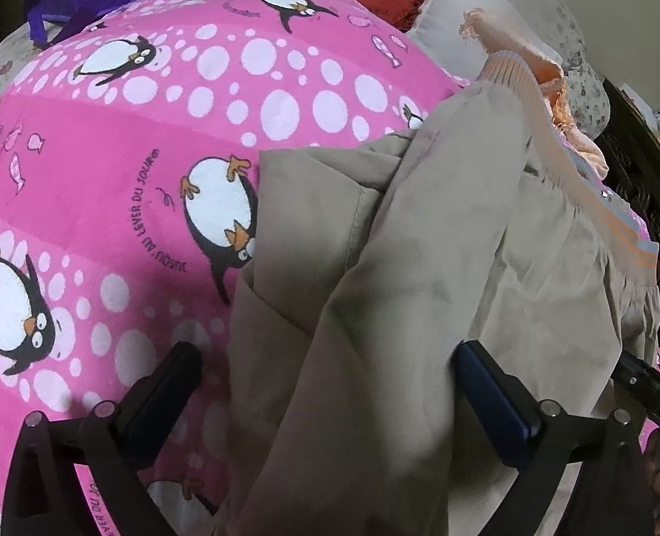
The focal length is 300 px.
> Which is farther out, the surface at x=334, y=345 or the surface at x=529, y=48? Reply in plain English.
The surface at x=529, y=48 is farther.
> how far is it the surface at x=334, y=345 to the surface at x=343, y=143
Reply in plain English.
That's roughly 89 millimetres.
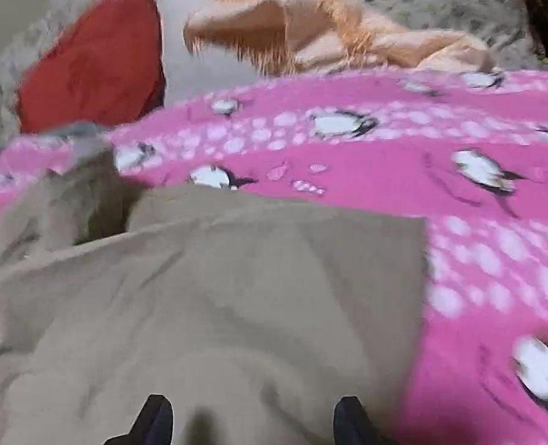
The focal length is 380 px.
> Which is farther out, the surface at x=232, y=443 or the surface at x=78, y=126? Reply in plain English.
The surface at x=78, y=126 is farther.
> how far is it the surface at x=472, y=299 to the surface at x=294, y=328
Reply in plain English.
That's roughly 109 millimetres.
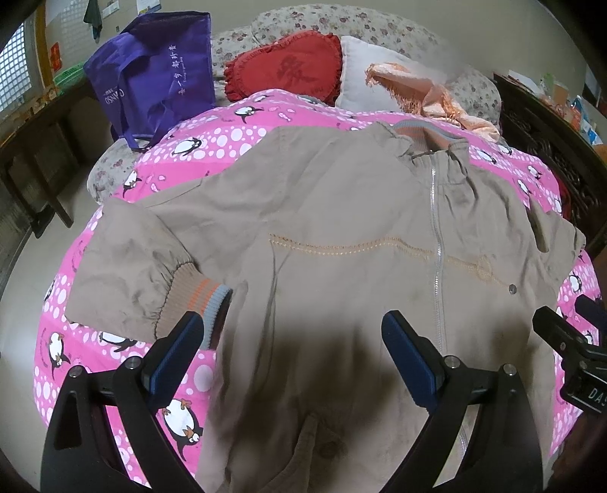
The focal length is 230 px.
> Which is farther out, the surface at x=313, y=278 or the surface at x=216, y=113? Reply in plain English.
The surface at x=216, y=113 is farther.
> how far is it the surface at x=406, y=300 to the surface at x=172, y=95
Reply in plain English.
That's roughly 605 millimetres.
